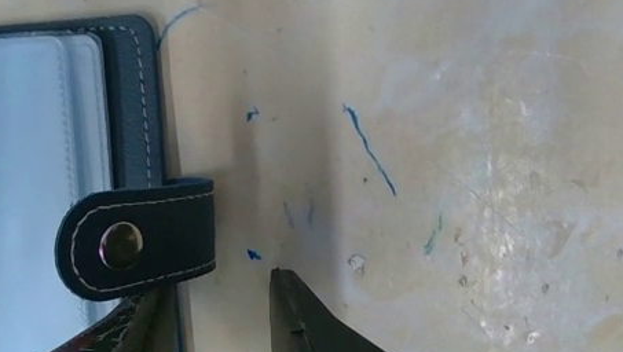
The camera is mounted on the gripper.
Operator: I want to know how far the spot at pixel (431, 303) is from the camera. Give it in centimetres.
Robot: 15.1
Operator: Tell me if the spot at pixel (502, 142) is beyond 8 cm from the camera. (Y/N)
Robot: Y.
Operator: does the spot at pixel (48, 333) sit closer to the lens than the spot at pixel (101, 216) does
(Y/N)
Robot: N.
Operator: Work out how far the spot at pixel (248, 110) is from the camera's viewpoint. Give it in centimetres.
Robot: 14.3
